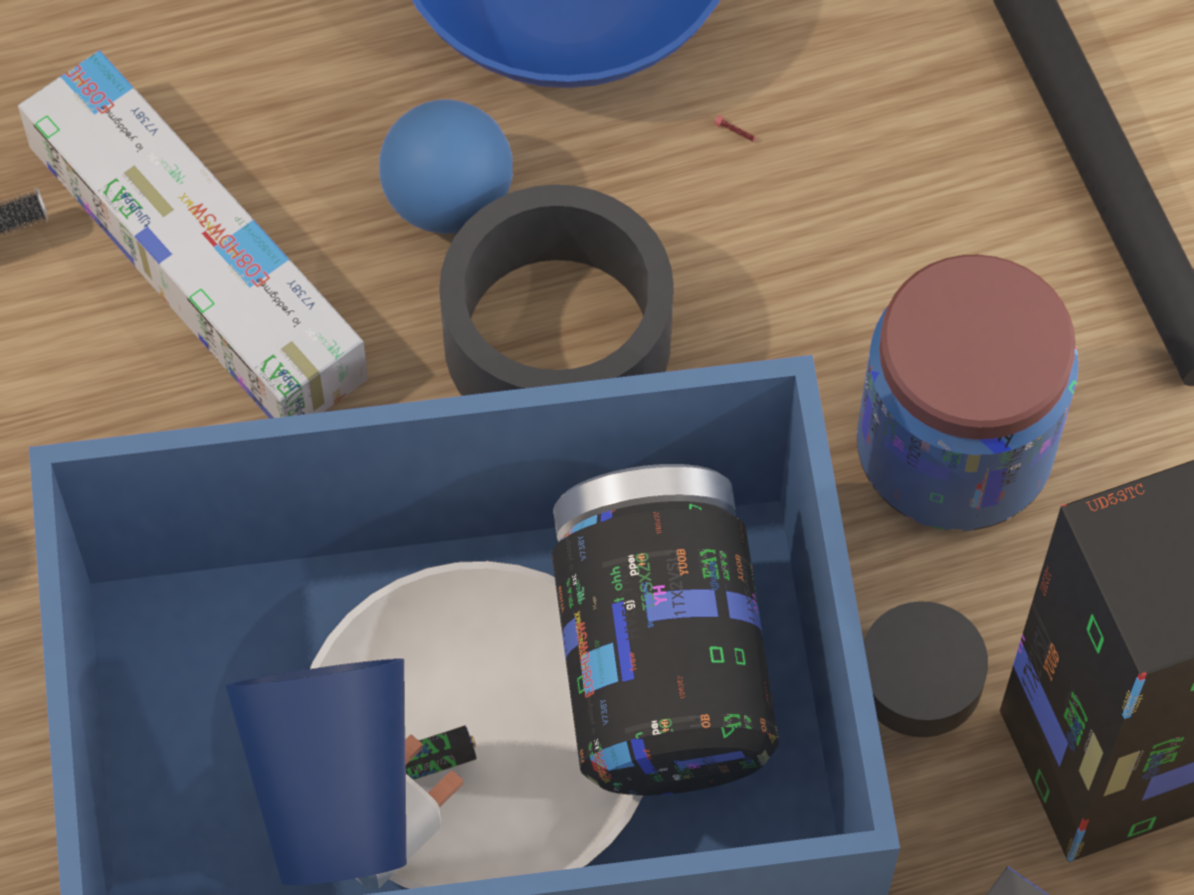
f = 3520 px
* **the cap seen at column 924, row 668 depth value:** 1.40 meters.
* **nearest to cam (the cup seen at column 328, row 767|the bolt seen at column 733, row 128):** The cup.
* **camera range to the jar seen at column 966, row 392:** 1.36 meters.
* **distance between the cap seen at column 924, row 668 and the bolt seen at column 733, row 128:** 0.27 meters.
